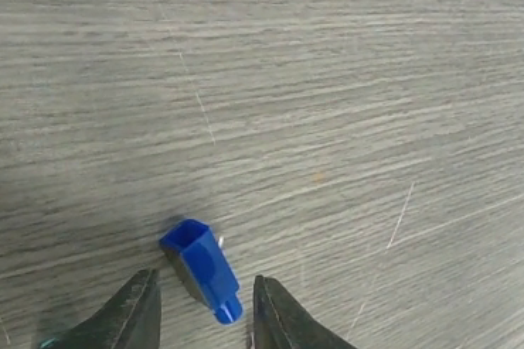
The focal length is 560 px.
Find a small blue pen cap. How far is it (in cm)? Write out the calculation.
Position in the image: (191, 247)
Edge pixels: (185, 285), (225, 260)
Size in the image = √((225 − 185)² + (285 − 260)²) = 47 px
Physical size ≈ 1.4 cm
Distance = focal length × physical size ÷ size in the image = 560 × 1.4 ÷ 47 = 16.7 cm
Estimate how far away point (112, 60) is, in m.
0.139
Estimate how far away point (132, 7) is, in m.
0.139
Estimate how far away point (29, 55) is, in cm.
12.7
